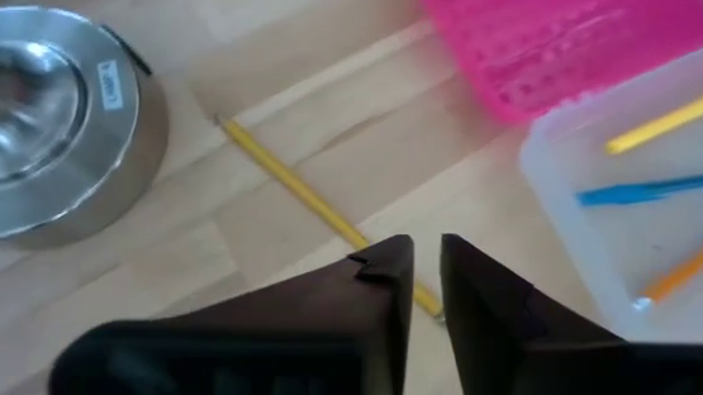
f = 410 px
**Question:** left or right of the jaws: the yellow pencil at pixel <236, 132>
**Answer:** Left, judging by the image.

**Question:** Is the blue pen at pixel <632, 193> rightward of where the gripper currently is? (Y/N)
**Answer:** Y.

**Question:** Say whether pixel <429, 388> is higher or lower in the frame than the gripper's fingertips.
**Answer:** In the frame, pixel <429, 388> appears lower than the gripper's fingertips.

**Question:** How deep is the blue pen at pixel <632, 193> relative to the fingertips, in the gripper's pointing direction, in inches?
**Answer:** 5in ahead.

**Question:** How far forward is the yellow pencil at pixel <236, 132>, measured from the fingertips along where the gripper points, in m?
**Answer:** 0.14m ahead.

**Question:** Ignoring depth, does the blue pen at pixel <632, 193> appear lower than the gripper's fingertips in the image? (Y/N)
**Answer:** N.

